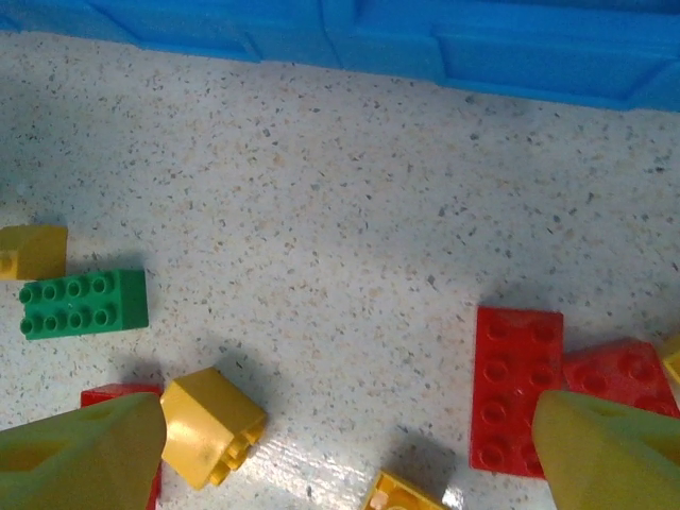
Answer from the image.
To close the gap between the small green brick located at column 104, row 302 and the small red lego located at column 517, row 347 by moving only the small green brick located at column 104, row 302, which way should the arm slide it in the image, right or left? Answer: Right.
If a cloth is pulled across the picture starting from the left edge, which gets covered first: the yellow lego located at column 214, row 422 or the small green brick located at column 104, row 302? Answer: The small green brick.
From the middle of the image, which direction, left or right, should a sideways sweep go so that it meets the yellow lego located at column 214, row 422 on its way to the border? Answer: Left.
To bring the small red lego located at column 517, row 347 to the middle of the view, should the viewport pan right or left? Answer: Right.
